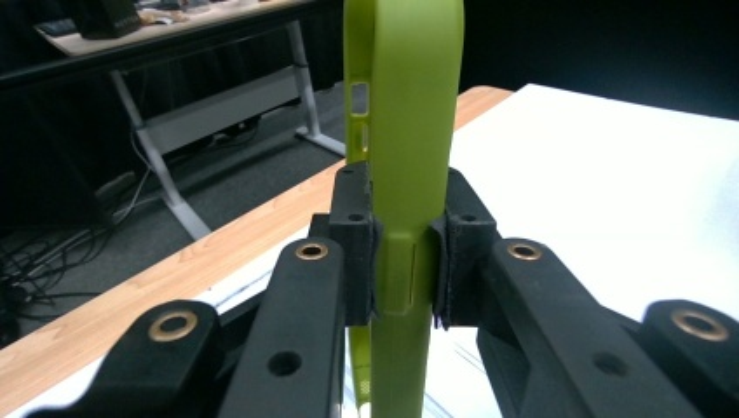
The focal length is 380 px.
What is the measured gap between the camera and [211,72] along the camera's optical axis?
1818 mm

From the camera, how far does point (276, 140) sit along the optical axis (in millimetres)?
2057

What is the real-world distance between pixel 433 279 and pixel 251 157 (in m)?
1.955

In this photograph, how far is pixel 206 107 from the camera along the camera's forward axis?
1607 mm

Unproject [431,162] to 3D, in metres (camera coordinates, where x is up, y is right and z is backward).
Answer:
(0.010, 0.013, -0.080)

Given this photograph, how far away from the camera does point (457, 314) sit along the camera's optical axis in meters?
0.089

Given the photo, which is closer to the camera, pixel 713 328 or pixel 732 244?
pixel 713 328

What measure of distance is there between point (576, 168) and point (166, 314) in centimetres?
47.8

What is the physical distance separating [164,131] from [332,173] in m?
1.290

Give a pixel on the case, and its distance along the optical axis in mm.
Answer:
(405, 131), 77 mm

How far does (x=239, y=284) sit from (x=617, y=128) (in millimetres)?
519

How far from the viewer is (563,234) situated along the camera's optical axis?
35.9 centimetres

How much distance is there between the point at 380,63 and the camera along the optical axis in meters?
0.072

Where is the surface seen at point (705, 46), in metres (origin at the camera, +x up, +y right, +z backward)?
(0.342, 0.702, -0.786)

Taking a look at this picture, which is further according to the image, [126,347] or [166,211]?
[166,211]

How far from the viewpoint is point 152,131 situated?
4.872ft

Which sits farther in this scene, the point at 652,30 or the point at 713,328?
the point at 652,30

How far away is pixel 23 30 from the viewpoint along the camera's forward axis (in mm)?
1250
